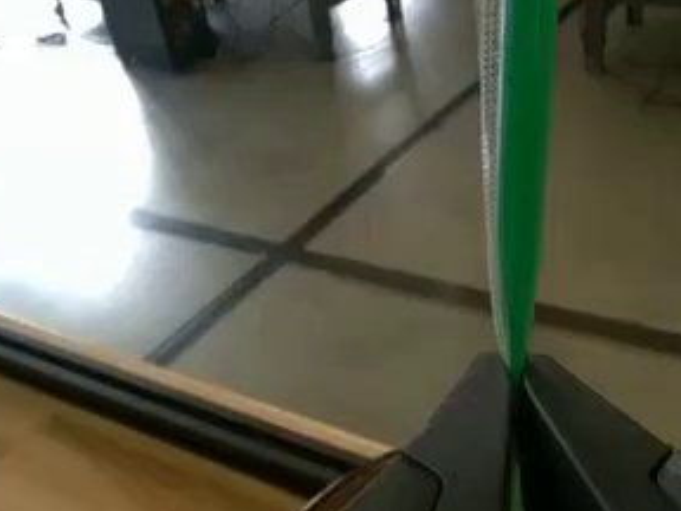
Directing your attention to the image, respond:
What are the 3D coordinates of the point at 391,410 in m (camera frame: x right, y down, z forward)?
(0.106, 0.310, 1.547)

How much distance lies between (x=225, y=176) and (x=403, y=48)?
117.8 centimetres

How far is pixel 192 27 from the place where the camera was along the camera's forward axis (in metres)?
3.438

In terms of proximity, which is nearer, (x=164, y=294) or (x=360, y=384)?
(x=360, y=384)

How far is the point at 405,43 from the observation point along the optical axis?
3.356 metres

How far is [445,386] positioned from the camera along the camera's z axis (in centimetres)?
157.6

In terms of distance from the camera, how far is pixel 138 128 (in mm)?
2983

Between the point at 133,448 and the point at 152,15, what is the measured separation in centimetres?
318.9

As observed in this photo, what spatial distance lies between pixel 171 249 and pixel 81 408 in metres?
1.818

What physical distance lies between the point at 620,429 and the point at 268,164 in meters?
2.529

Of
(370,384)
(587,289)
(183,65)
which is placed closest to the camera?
(370,384)

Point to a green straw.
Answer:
(528, 105)

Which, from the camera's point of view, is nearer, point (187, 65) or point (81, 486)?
point (81, 486)

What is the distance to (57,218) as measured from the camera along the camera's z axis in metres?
2.479

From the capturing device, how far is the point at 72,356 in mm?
451

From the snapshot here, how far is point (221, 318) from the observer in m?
1.913

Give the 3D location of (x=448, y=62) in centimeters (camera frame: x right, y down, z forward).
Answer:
(44.3, -78.2, 309.8)

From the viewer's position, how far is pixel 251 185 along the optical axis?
2463 mm
